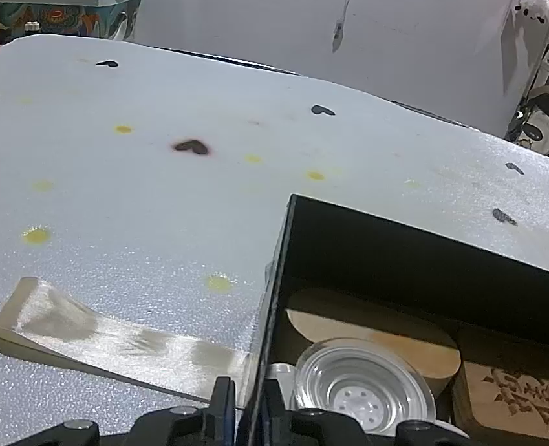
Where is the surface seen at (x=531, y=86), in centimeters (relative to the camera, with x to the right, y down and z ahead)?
(76.7, -42.6, 126.4)

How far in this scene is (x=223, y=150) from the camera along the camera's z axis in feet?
1.277

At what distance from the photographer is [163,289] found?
0.793 ft

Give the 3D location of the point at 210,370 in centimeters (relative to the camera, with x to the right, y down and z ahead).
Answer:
(-2.8, 6.4, 20.3)

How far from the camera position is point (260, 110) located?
1.581ft

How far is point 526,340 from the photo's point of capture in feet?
0.777

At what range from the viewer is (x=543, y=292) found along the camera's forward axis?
0.723 feet

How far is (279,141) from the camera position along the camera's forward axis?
426 mm

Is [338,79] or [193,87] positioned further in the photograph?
[338,79]

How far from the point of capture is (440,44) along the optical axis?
1.230 metres

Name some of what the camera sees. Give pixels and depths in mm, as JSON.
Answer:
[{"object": "matte black box", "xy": [443, 258], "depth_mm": 217}]

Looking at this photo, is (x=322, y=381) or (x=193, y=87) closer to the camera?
(x=322, y=381)

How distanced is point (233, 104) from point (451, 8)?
0.991 m

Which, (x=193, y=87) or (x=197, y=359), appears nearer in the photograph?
(x=197, y=359)

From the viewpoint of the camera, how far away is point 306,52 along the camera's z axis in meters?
1.271

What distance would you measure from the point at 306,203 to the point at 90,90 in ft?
1.073

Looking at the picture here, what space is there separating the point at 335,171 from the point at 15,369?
11.69 inches
